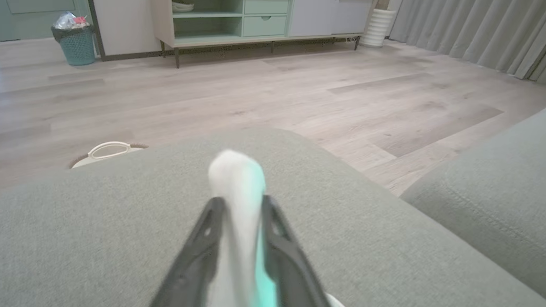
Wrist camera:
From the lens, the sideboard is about 6.4 feet away.
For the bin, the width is 0.7 feet.
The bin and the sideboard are 4.5 feet apart.
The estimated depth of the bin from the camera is 5.6 feet.
